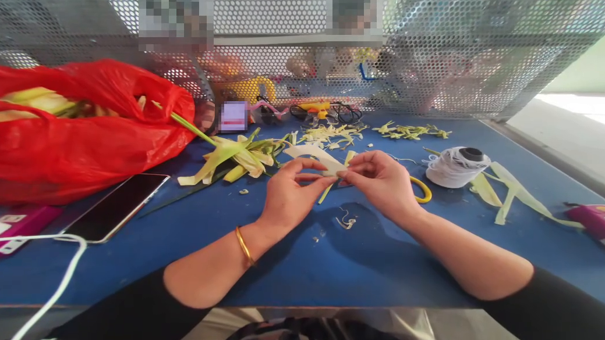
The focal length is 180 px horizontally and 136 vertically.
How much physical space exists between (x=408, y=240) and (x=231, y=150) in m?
0.388

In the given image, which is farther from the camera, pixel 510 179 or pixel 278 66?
pixel 278 66

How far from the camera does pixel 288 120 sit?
566 mm

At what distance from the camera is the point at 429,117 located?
574mm

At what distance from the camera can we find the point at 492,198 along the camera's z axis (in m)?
0.306

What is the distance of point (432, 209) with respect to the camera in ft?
1.019

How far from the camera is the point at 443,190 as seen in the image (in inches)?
13.40

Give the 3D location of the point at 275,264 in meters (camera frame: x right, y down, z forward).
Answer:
(-0.036, 0.172, 0.259)

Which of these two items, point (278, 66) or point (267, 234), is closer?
point (267, 234)

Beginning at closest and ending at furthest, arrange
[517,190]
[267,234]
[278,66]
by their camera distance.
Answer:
[267,234] → [517,190] → [278,66]

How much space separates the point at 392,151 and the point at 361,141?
0.278 ft

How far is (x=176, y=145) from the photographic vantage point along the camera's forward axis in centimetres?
37.0

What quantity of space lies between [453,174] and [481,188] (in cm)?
8.3

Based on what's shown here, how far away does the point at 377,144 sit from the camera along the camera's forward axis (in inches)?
18.34

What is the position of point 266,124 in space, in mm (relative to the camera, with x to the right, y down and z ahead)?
(-106, -179, 552)

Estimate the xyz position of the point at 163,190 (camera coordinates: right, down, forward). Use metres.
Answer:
(-0.263, 0.053, 0.371)

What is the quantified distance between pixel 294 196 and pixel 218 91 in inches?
21.90

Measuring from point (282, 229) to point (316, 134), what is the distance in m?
0.363

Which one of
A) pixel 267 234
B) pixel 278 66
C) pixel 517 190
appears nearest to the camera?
pixel 267 234

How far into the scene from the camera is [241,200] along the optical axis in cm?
34.8

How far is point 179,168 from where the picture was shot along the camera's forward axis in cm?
42.7

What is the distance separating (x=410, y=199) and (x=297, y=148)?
0.522ft
